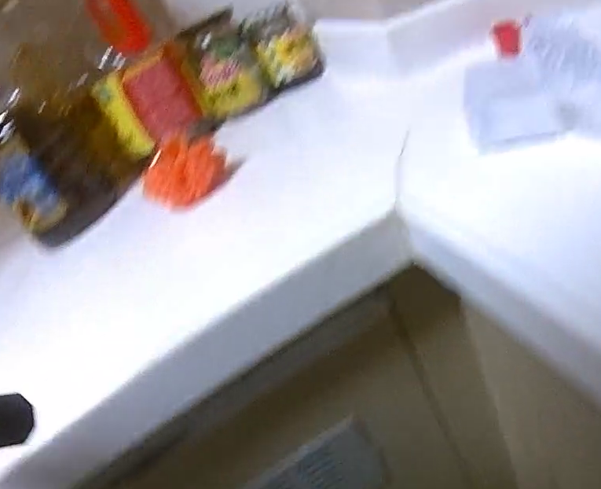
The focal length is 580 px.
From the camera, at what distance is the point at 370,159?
0.409m

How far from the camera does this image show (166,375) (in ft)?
1.049

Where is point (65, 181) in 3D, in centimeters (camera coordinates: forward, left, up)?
(57.6, 24.3, 7.3)

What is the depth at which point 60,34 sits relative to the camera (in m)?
0.609

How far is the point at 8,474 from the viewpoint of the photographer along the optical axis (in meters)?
0.304

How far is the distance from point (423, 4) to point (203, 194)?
26.8cm

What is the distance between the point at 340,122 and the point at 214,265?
19.5cm

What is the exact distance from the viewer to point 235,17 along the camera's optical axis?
2.280ft

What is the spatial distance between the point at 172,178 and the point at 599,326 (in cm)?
36.4

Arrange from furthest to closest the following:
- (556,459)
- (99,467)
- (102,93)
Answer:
(102,93) > (556,459) > (99,467)

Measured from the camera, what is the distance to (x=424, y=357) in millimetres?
406

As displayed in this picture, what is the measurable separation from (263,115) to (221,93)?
0.060 metres

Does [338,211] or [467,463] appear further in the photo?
[467,463]

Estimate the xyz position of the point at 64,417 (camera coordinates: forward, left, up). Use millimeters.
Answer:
(318, 143, -93)

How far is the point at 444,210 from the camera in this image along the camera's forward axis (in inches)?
12.17

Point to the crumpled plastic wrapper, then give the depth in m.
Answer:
(569, 93), 0.322 m

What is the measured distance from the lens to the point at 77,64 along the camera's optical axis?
0.617m

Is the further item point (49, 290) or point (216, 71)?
point (216, 71)
